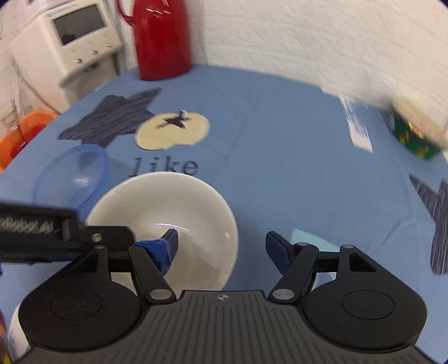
What depth does the camera see the white bowl at (168, 202) at (centimetres)? Round it. -> 16 centimeters
What depth does the camera see the spot at pixel (282, 100) at (centimetres)? Round it. -> 35 centimeters
What depth does the camera see the red thermos at (161, 36) at (centimetres)? Round it. -> 36 centimeters
